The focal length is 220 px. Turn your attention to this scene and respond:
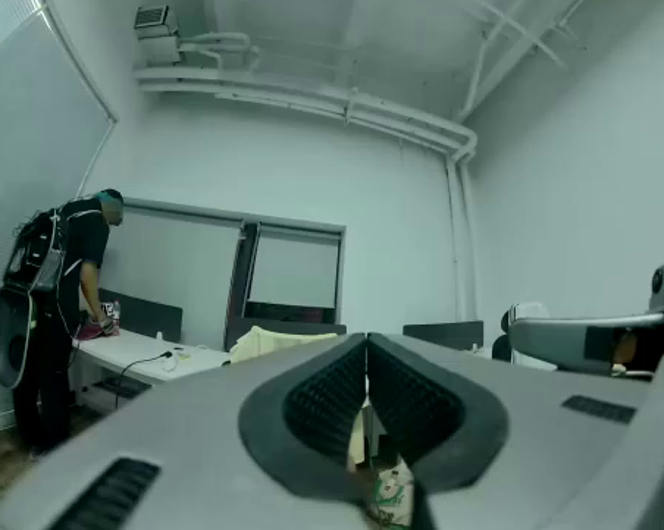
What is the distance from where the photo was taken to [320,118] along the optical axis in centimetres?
189.1

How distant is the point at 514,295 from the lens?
4.742ft

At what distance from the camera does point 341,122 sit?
75.58 inches

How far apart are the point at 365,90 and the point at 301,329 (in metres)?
2.494

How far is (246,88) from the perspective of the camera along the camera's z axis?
149.9 cm

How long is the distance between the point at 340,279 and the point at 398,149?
1.428 m

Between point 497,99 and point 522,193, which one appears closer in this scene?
point 522,193

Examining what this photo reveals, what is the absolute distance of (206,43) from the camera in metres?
1.268

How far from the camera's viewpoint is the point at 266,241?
1.828 meters

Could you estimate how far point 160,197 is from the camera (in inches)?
61.58

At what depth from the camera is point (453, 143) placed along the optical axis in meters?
1.756

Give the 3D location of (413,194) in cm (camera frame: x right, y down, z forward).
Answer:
(75.7, -65.1, 190.0)

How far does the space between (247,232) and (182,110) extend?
1.443m

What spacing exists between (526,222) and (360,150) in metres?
1.614

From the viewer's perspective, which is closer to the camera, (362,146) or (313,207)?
(313,207)

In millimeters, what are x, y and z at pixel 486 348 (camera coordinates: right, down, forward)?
(1274, 766, 1597)

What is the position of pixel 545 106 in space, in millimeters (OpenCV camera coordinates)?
(1780, -1280, 1037)

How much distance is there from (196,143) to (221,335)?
1.622 m

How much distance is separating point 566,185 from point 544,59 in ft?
4.387

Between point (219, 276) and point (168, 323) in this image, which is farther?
point (219, 276)

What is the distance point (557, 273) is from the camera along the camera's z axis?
1.098 meters
